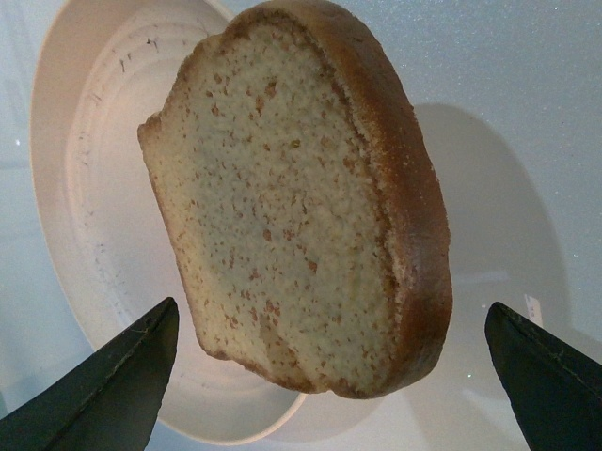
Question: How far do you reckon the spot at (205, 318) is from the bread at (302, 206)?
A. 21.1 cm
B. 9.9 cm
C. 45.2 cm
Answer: B. 9.9 cm

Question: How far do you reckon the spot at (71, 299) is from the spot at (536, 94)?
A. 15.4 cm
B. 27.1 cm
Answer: B. 27.1 cm

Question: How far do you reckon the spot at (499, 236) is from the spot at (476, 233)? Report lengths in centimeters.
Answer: 0.7 cm.

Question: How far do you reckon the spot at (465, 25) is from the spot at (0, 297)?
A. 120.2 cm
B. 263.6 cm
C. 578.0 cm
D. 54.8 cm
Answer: D. 54.8 cm

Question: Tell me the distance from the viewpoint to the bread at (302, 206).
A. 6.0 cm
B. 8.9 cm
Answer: B. 8.9 cm

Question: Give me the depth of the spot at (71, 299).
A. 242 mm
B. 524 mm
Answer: A. 242 mm

